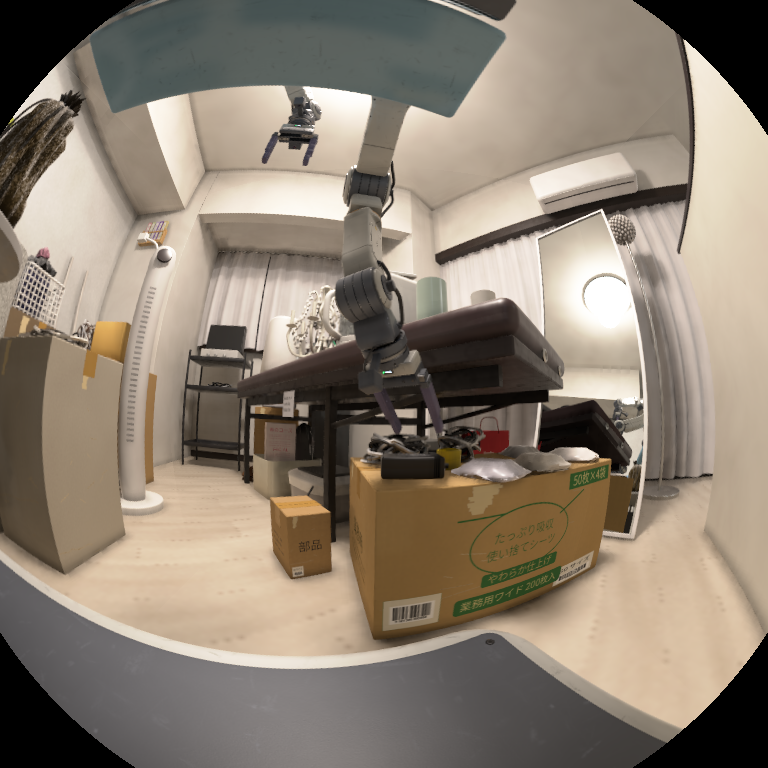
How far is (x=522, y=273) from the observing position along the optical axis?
1706mm

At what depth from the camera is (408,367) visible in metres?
0.388

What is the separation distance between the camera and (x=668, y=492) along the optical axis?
71.2 cm

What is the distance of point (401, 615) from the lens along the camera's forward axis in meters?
0.341

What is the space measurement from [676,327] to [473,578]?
1768 millimetres

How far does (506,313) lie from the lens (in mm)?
405

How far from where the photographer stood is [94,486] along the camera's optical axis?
1.215 ft

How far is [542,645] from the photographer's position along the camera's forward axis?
0.251 meters

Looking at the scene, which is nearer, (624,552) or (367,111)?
(624,552)

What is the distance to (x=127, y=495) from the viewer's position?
635 mm

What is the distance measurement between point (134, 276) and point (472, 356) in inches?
89.26

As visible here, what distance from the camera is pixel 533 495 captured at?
420 mm

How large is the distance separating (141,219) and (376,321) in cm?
254.1

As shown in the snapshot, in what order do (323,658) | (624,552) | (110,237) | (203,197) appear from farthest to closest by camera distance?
(203,197)
(110,237)
(624,552)
(323,658)

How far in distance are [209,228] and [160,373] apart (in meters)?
1.320

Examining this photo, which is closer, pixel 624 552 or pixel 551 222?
pixel 624 552

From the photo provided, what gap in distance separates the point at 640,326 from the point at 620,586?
1468 mm

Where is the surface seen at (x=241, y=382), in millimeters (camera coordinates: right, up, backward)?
(-797, 8, -1402)

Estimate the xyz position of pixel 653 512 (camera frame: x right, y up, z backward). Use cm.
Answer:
(105.9, -50.5, -62.3)

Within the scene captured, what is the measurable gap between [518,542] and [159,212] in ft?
9.314

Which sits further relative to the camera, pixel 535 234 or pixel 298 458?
pixel 535 234

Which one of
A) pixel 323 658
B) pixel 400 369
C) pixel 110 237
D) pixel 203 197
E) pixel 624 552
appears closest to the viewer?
pixel 323 658

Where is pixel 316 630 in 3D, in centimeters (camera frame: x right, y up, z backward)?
(-11.9, -43.6, -33.9)
